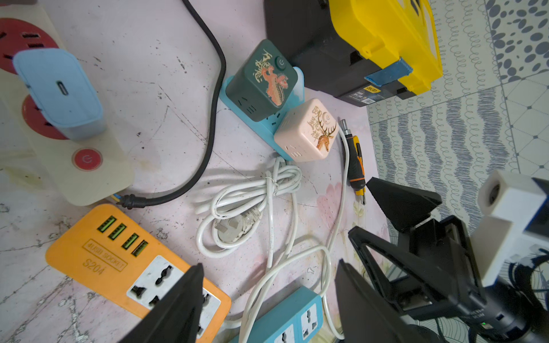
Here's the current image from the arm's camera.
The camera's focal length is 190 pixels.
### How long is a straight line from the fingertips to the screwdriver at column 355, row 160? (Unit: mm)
approximately 388 millimeters

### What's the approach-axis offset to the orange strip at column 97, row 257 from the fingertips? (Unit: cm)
approximately 3.9 centimeters

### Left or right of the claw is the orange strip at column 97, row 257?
left

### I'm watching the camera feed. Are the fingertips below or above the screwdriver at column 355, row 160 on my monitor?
below

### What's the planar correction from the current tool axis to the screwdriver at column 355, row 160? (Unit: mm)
189 millimeters to the right / 94 millimeters down

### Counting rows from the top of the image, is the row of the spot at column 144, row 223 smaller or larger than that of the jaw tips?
smaller

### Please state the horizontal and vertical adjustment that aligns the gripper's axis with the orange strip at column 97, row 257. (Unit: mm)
132 millimeters to the left / 37 millimeters down

